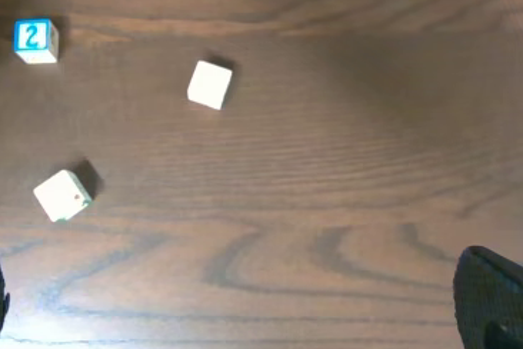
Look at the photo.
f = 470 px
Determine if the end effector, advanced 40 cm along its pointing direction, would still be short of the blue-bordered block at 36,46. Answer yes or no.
no
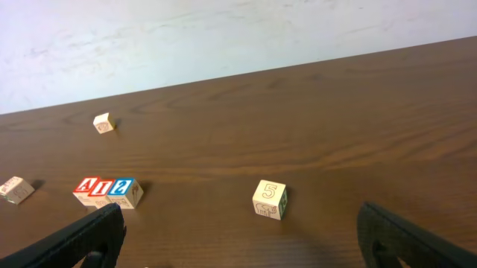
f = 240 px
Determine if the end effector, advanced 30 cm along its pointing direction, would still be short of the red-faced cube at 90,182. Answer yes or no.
no
